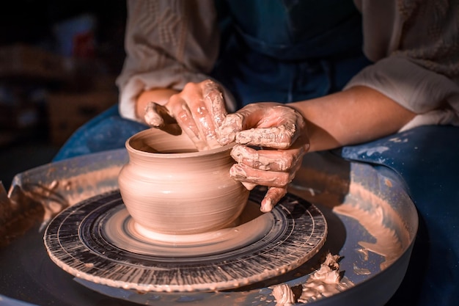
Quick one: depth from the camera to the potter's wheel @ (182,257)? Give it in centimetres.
77.6 cm
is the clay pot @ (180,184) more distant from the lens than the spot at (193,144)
no
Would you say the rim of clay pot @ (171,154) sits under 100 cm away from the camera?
yes
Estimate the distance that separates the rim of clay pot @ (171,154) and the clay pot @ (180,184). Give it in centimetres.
3.3 cm
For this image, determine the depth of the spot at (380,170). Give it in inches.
37.2 in
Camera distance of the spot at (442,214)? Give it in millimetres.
836 mm
